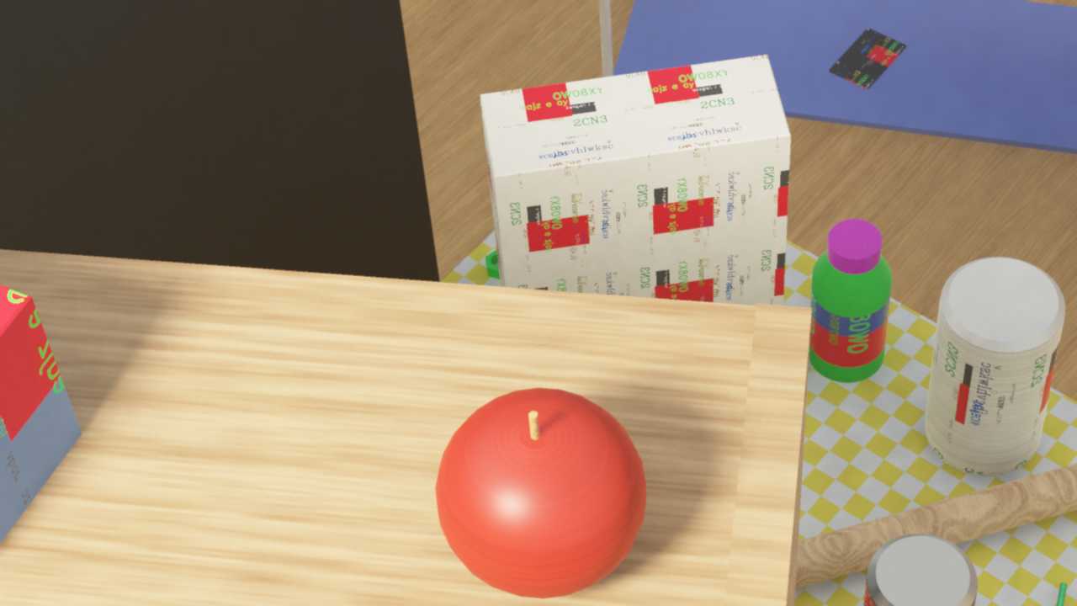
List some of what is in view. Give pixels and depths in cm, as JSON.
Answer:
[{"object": "bottle", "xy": [850, 304], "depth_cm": 127.9}]

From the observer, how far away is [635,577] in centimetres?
66.7

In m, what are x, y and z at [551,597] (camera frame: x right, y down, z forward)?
(0.004, 0.084, 0.648)

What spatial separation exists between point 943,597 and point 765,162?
0.250 meters

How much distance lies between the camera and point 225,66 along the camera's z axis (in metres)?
1.433

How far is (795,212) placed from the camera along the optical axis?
249.3 cm

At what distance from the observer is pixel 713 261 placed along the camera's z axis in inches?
49.02

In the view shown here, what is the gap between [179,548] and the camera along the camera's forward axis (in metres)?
0.683

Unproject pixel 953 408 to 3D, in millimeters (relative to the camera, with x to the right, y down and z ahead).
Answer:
(229, 58, 1250)

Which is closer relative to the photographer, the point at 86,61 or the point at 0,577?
the point at 0,577

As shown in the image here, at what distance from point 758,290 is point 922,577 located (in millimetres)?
235

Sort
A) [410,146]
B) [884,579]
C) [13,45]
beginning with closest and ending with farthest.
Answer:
1. [884,579]
2. [13,45]
3. [410,146]

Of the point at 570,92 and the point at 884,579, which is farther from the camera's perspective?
the point at 570,92

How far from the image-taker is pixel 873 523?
1243 millimetres

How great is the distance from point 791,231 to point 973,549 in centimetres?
123.8

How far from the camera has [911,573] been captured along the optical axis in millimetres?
1094

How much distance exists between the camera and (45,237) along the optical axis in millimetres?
1373

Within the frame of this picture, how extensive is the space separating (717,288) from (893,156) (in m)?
1.317
